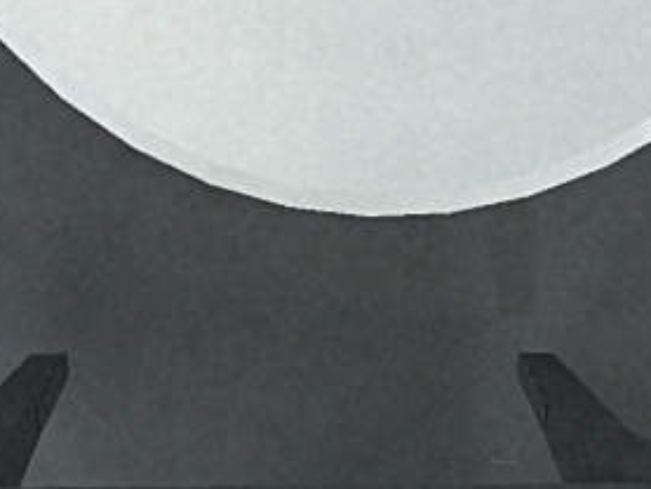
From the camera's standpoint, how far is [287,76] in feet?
0.39

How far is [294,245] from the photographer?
145mm

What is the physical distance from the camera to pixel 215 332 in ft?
0.50

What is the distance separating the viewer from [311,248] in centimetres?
14.5

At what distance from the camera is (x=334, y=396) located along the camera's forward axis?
0.16 m

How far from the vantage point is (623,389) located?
160mm

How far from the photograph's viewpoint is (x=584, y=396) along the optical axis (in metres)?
0.13

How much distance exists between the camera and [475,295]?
15.1 cm

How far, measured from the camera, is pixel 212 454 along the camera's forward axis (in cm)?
16.3
